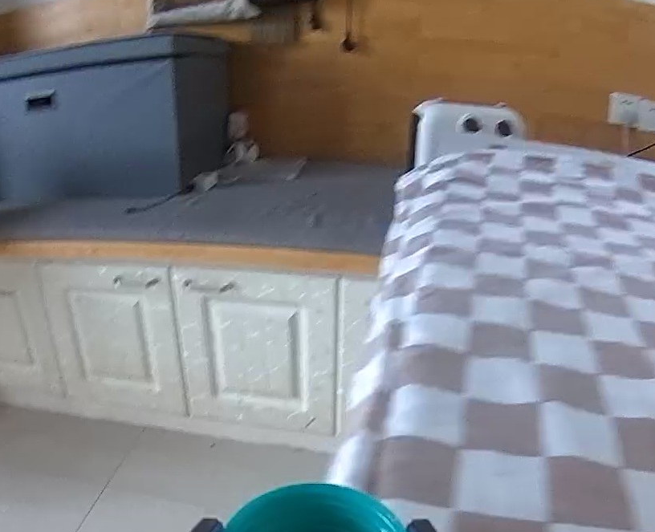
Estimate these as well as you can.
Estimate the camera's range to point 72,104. 1.29 m
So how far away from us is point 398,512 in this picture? 0.21 m
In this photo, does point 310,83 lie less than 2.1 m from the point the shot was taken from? yes
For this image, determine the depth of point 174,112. 1.27 m
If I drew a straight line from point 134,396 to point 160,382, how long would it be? 0.10 m
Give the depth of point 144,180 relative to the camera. 1.34 m
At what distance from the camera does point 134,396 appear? 1.35 m
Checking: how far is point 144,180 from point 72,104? 0.26 m
